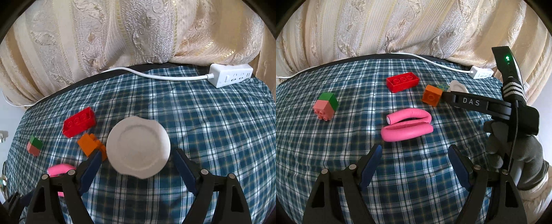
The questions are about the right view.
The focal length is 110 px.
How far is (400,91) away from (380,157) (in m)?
0.145

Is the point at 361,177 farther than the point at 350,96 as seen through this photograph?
No

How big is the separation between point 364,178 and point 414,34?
0.360m

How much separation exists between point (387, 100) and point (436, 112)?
0.305 ft

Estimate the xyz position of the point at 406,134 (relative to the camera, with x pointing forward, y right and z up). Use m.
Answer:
(0.133, -0.011, -0.022)

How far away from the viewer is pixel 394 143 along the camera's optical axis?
0.146 metres

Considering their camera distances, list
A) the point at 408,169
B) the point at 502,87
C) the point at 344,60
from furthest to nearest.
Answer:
the point at 344,60 → the point at 408,169 → the point at 502,87

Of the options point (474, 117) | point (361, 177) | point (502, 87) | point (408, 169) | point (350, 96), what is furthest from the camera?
point (474, 117)

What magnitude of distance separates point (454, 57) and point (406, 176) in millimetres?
398

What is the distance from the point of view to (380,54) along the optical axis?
308mm

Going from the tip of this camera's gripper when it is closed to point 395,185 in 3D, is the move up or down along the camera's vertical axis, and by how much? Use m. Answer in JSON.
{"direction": "down", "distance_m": 0.050}

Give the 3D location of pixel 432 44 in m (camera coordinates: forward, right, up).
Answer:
(0.288, 0.058, 0.238)

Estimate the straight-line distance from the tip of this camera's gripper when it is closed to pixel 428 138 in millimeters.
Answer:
37

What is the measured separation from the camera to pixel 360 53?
0.951 feet

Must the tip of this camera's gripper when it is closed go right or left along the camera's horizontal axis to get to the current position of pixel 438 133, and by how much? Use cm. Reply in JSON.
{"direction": "right", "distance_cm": 4.0}

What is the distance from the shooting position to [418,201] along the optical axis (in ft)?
0.334

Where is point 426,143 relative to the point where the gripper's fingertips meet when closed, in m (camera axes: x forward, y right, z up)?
(0.024, 0.018, -0.006)

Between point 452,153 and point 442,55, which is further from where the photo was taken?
point 442,55

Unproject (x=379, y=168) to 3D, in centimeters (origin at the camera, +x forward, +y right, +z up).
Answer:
(12.0, -4.5, -6.6)

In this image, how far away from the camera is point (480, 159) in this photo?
14.9cm

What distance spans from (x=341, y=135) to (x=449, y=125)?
181 mm

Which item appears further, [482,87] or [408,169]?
[482,87]

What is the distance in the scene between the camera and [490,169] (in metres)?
0.138

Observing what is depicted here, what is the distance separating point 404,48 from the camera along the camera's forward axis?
1.026 feet

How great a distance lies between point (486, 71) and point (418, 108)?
1.195ft

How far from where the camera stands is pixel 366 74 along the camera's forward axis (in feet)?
0.767

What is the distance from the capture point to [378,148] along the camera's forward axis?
0.100 metres
